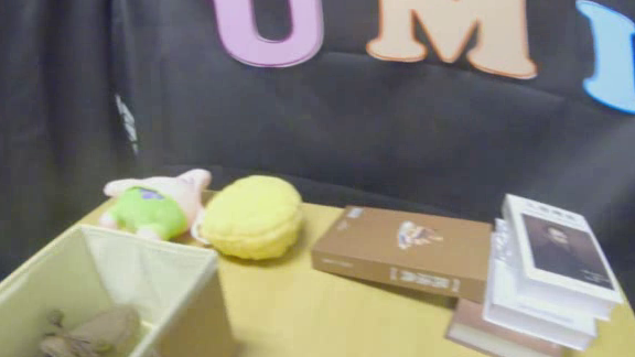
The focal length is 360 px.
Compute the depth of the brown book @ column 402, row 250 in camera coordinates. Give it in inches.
20.5in

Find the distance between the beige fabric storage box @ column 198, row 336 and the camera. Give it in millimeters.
281mm

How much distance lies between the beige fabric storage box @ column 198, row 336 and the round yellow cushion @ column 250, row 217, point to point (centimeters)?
27.6cm

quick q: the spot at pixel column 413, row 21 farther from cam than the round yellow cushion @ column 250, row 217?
yes

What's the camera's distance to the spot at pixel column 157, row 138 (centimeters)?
99.3cm

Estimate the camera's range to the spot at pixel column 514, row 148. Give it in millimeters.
749mm

